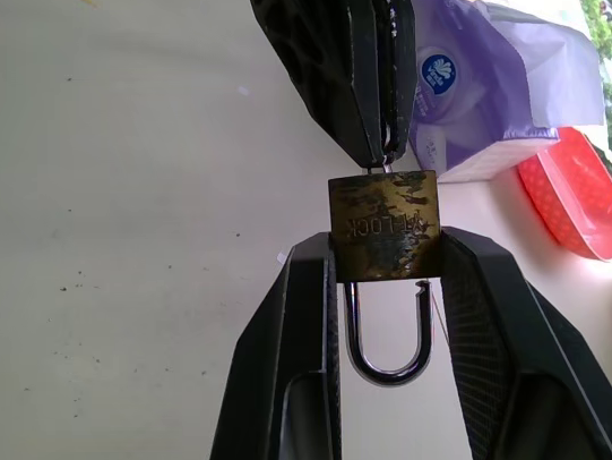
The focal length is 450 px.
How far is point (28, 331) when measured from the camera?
14.7cm

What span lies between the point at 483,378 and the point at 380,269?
0.032m

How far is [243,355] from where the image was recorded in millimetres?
65

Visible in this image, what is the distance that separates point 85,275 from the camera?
0.535ft

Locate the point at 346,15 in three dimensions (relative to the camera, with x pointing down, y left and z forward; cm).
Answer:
(-4.4, -0.8, 9.1)

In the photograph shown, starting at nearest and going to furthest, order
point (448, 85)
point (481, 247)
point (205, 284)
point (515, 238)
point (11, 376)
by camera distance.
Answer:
point (481, 247)
point (11, 376)
point (205, 284)
point (448, 85)
point (515, 238)

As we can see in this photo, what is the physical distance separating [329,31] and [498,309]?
0.066 metres

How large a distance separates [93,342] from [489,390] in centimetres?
13.6

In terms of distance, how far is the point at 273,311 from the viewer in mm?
70

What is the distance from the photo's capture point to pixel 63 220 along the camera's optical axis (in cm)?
16.7

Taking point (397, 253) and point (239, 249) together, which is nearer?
point (397, 253)

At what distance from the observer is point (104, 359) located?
15.6 centimetres

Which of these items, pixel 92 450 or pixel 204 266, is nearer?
pixel 92 450

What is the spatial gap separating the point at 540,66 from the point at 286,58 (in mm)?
204

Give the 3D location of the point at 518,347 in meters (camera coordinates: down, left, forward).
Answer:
(0.016, -0.029, 0.060)

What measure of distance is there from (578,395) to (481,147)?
0.775ft

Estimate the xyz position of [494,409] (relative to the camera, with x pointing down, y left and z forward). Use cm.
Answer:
(2.6, -2.7, 6.3)

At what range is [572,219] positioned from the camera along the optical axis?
40.5 cm

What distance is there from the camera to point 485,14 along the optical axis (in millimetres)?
253

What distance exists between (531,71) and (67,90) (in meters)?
0.237

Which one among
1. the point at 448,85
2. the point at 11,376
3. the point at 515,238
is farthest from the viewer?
the point at 515,238

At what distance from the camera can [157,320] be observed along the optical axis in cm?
17.3
